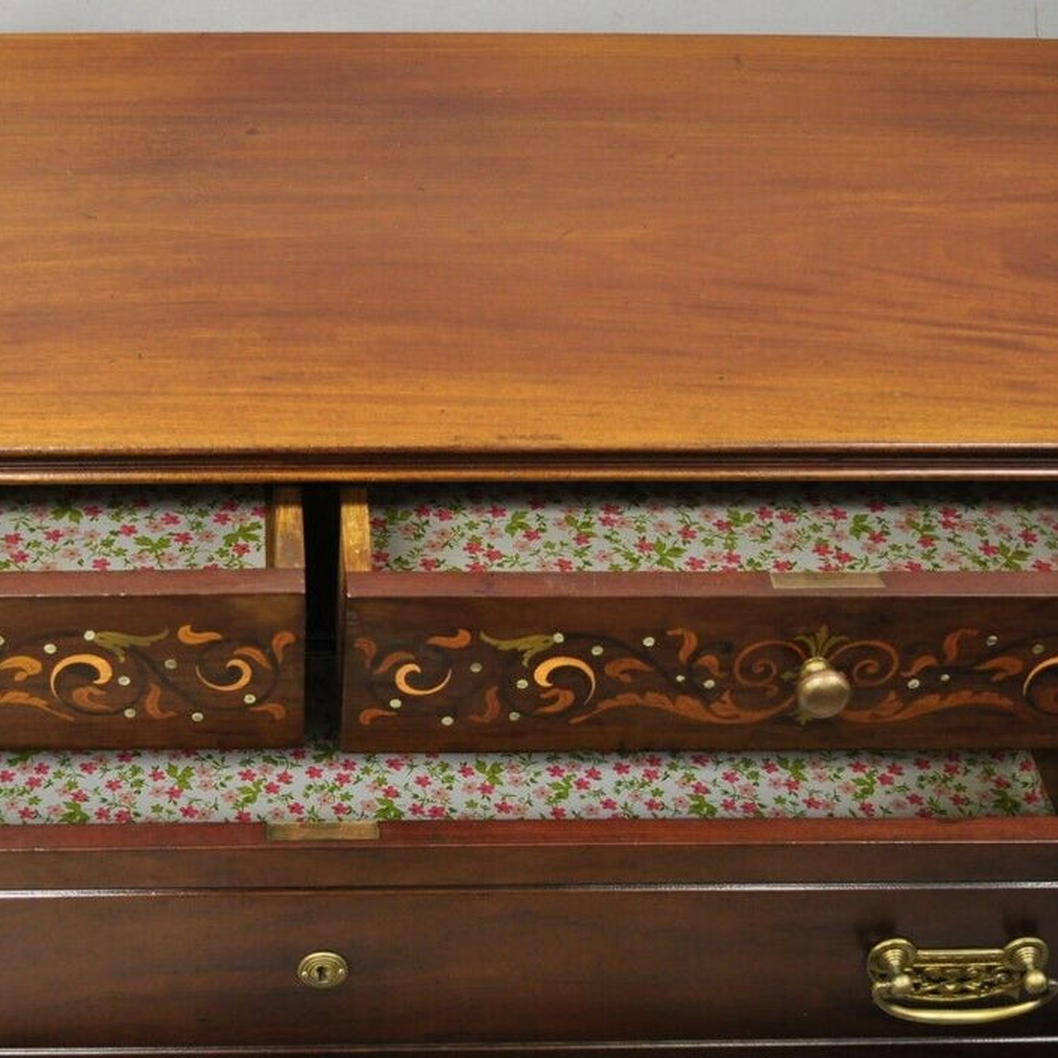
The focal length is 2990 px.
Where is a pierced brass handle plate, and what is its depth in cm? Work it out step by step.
Location: (959, 982)
Opposite edges: (872, 982), (1057, 982)
Span in the image = 1057 - 872 = 185 px
Actual span ~ 10.9 cm
Depth = focal length * actual span / span in the image = 2990 * 10.9 / 185 = 176.2 cm
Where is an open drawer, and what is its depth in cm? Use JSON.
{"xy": [304, 918], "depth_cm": 173.1}
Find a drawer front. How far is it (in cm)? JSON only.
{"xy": [323, 986], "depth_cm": 176.8}
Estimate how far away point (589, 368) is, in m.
1.707
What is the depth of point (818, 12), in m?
2.200
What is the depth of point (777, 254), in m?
1.803
